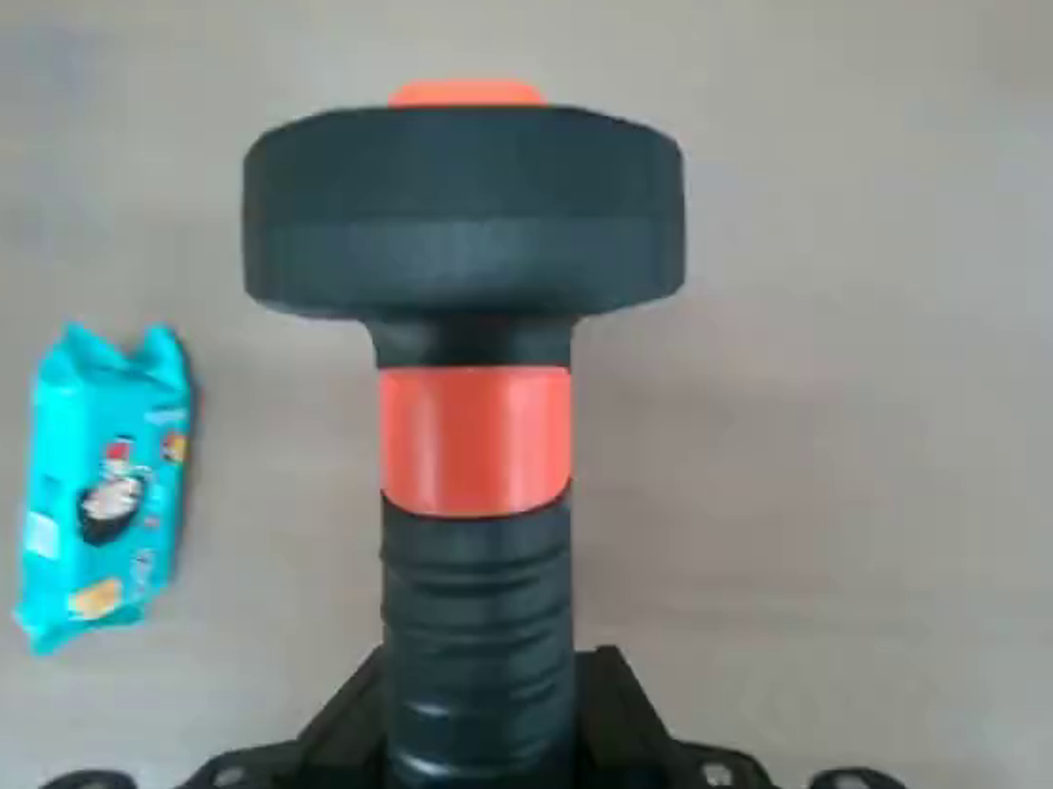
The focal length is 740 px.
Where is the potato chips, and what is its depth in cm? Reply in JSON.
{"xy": [97, 481], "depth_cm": 27.6}
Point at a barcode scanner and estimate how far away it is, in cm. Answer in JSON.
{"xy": [470, 455], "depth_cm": 9.2}
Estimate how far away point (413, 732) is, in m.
0.101
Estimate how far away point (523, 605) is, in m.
0.098
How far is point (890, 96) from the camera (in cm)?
30.7
